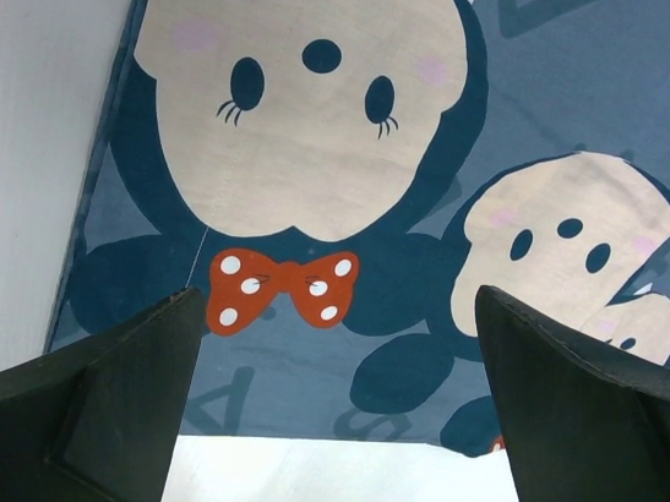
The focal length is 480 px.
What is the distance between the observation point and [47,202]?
0.609 feet

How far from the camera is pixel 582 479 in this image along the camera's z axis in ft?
0.28

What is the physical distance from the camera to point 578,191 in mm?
262

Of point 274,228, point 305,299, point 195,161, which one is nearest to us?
point 195,161

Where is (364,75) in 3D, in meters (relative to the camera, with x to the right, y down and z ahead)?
(0.012, -0.071, 0.192)

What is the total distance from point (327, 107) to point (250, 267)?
0.08 m

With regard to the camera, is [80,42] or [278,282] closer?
[80,42]

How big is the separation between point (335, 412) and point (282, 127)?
193 millimetres

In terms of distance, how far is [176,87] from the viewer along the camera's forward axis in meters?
0.17

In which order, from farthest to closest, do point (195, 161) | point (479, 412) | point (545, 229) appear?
point (479, 412) > point (545, 229) > point (195, 161)

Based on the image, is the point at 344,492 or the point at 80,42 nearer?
the point at 80,42

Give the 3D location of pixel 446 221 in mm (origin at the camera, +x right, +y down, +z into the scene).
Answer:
(58, -16, 248)

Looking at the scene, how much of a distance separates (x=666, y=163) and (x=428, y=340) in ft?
0.56

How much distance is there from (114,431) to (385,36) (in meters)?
0.16

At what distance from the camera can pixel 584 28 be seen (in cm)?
20.9

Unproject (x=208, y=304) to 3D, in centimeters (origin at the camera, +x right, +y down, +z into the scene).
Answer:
(-6.1, 2.6, 23.2)

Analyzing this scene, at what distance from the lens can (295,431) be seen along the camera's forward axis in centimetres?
30.8

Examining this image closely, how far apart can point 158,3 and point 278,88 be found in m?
0.05

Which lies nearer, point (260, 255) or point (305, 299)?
point (260, 255)

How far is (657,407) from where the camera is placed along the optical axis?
0.210 feet

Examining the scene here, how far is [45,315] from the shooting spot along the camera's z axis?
212 millimetres

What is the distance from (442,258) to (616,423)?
19.1 cm

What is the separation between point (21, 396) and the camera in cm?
6.9
